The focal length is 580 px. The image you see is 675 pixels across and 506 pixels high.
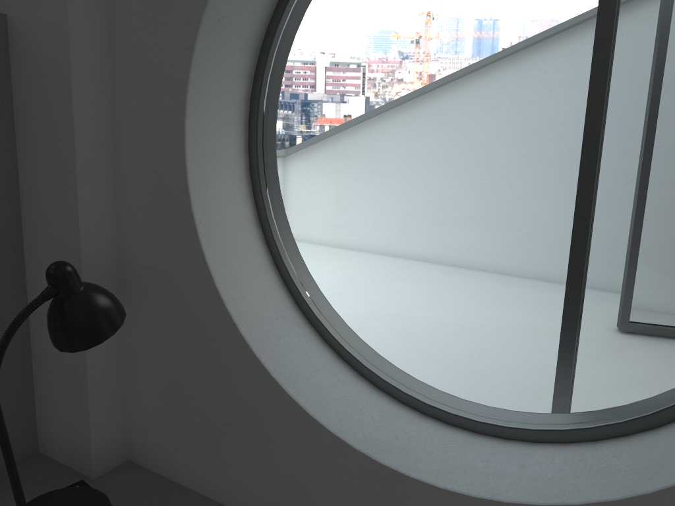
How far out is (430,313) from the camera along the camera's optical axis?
2021 centimetres

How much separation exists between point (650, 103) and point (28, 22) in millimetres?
37050

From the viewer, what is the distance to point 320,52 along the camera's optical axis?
31.3 meters

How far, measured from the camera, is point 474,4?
101ft

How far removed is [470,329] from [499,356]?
131 cm

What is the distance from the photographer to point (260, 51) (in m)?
1.69

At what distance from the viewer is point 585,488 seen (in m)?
1.19

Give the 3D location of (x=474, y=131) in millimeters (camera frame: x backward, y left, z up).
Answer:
(-20971, -4909, 3736)

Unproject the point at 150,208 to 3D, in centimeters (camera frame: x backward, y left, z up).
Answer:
(-166, 53, 8)

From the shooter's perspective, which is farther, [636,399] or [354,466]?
[636,399]

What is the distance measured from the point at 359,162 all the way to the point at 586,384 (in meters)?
20.8

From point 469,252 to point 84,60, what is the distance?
20.4 meters

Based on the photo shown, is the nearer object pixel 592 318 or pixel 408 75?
pixel 408 75

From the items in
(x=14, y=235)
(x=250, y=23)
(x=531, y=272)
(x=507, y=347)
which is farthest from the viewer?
(x=531, y=272)

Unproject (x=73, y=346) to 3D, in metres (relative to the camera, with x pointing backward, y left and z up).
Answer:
(-1.35, 0.61, -0.26)

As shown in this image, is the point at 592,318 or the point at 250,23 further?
the point at 592,318

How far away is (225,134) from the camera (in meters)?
1.68

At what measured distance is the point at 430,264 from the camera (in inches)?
846

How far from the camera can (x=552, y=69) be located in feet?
65.0

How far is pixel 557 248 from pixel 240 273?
797 inches

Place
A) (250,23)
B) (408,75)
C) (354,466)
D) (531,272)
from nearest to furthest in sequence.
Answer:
(354,466), (250,23), (531,272), (408,75)

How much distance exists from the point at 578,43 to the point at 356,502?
20792 millimetres

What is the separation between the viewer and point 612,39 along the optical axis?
16.8 metres
